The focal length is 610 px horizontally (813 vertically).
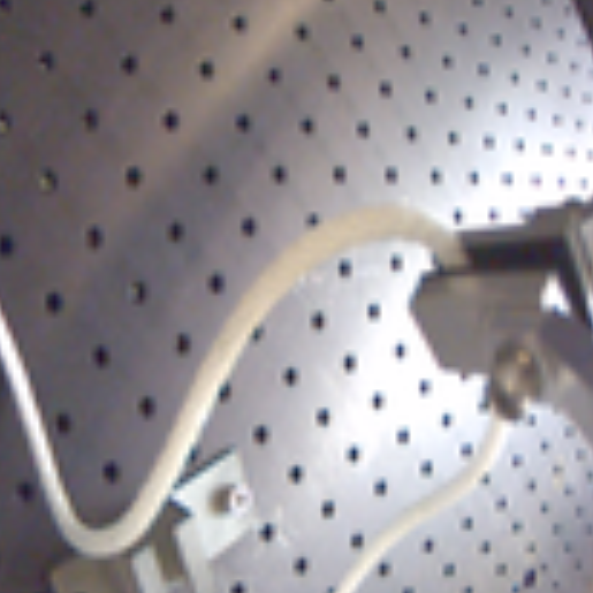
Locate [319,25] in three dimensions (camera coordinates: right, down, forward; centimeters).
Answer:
(1.1, -9.8, 28.2)

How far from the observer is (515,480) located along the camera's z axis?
372mm

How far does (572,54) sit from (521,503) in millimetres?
255

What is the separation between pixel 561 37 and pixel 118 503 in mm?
388

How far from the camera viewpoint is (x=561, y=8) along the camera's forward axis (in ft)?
1.339

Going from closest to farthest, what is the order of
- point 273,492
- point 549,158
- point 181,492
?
point 181,492 → point 273,492 → point 549,158

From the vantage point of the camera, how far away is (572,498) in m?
0.416

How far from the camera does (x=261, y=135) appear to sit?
264mm

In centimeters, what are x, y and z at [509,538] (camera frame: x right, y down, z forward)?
(14.0, 12.0, 37.0)

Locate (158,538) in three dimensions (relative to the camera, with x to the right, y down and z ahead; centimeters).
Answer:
(-5.2, 6.8, 21.6)

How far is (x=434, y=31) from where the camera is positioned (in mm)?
328

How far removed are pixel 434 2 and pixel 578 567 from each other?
0.342 meters

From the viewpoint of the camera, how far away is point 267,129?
266 millimetres

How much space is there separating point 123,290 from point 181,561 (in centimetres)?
8.1

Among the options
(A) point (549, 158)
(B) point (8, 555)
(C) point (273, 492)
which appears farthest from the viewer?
(A) point (549, 158)

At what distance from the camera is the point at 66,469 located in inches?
8.48

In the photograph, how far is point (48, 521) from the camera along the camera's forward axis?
21.1cm

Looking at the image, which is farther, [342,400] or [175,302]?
[342,400]

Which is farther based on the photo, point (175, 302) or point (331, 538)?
point (331, 538)

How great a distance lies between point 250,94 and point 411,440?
160mm

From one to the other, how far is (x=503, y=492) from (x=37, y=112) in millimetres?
314

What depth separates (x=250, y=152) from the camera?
26.1 cm
